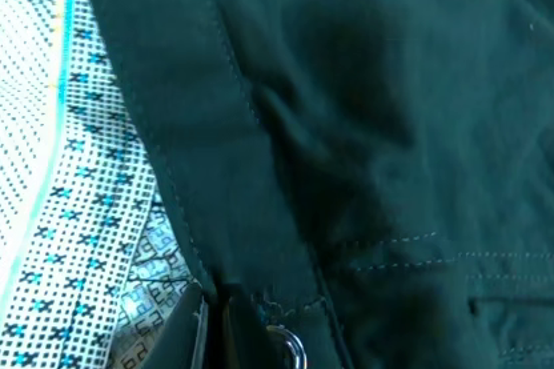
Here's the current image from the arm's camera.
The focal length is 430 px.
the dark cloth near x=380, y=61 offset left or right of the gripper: Right: 1.9 inches
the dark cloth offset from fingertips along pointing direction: 2.2 inches
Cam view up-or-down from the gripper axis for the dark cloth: Up
